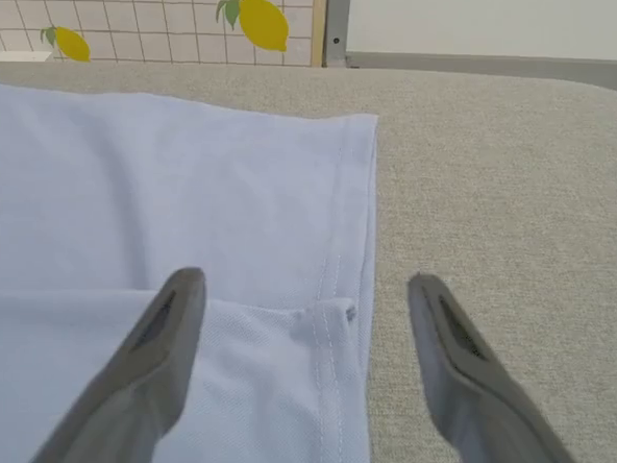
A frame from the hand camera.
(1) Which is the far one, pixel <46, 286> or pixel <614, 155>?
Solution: Pixel <614, 155>.
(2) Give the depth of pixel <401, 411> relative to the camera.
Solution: 196mm.
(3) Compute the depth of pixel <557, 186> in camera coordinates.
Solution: 310mm.
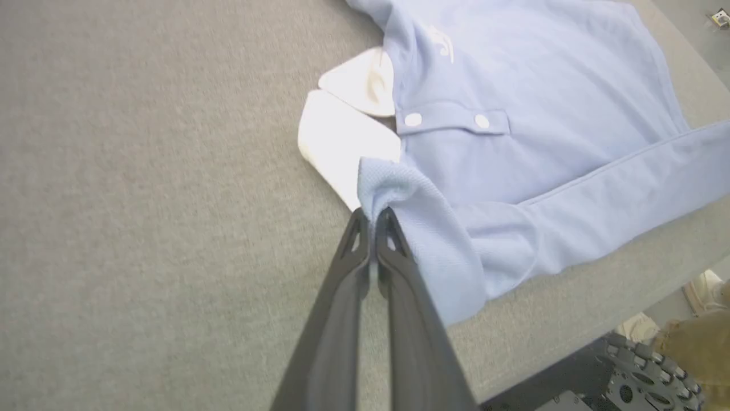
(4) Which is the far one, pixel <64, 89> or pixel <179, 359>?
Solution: Pixel <64, 89>.
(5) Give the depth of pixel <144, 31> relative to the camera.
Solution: 218mm.
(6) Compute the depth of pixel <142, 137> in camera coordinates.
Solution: 185mm.
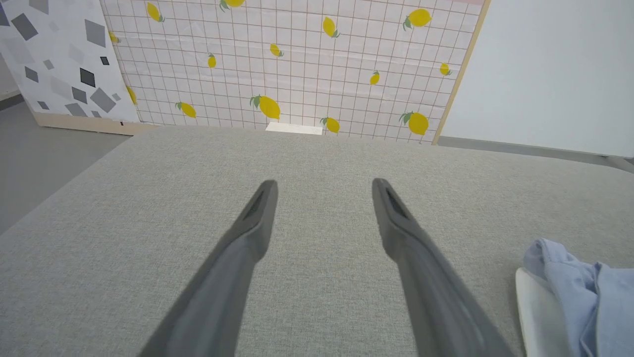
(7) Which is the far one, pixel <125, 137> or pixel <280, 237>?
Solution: Pixel <125, 137>.
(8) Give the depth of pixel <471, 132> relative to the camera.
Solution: 1145mm.
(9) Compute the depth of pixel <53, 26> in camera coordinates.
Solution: 807mm.
